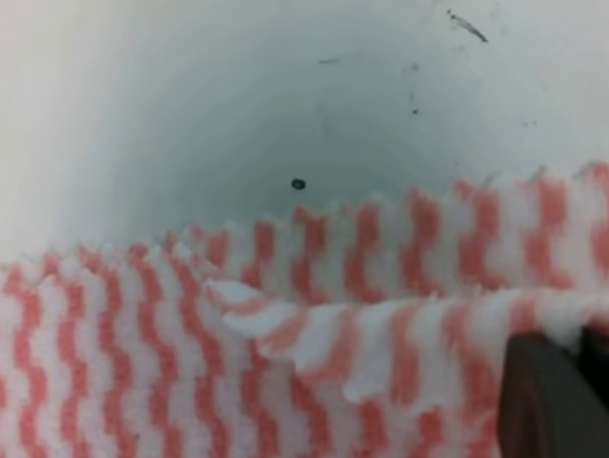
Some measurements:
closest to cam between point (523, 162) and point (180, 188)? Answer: Point (523, 162)
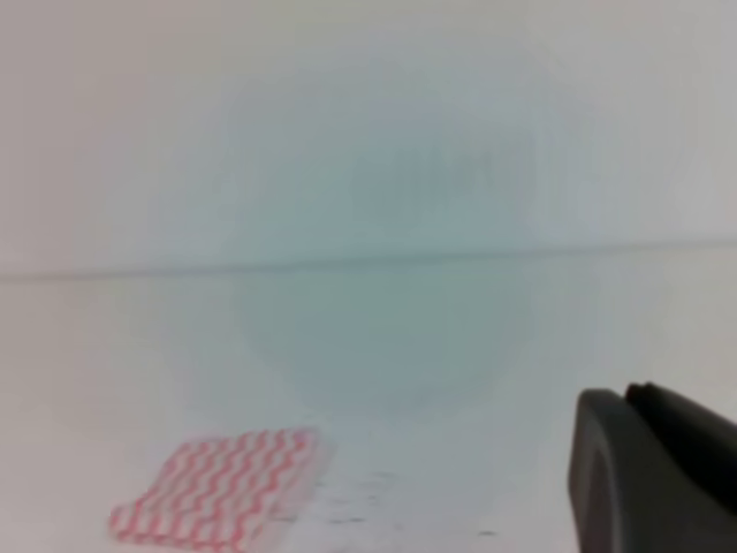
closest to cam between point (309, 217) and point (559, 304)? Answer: Point (559, 304)
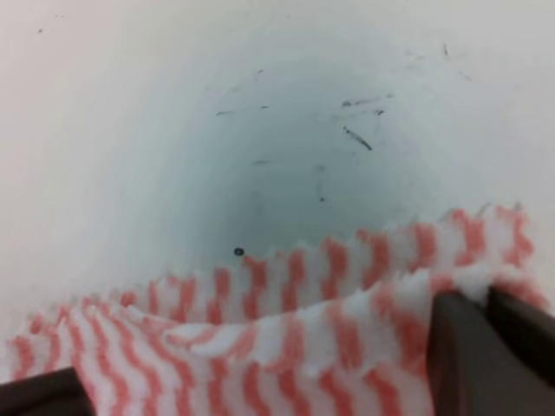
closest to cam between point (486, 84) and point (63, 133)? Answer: Point (486, 84)
